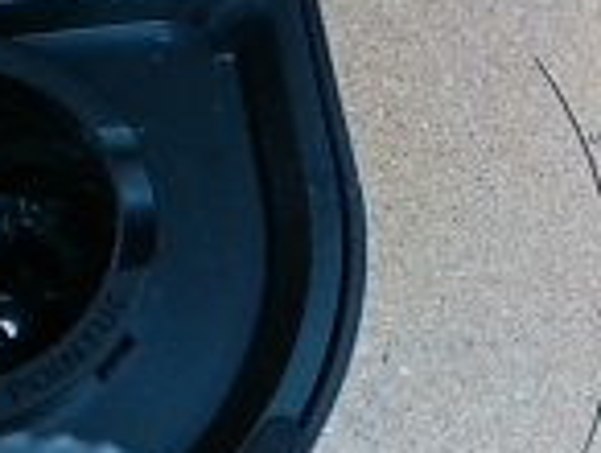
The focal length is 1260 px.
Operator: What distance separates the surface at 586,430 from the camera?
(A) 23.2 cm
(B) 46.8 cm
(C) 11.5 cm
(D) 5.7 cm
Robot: (B) 46.8 cm
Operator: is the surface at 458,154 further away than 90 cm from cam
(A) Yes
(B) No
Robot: (B) No
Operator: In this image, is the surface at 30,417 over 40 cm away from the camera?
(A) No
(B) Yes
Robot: (A) No
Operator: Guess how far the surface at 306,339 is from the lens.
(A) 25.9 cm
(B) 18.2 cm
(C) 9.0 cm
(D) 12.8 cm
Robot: (B) 18.2 cm
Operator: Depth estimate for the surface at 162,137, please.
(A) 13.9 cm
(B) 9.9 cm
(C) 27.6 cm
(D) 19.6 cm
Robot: (D) 19.6 cm
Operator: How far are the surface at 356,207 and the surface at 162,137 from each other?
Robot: 3.3 cm.
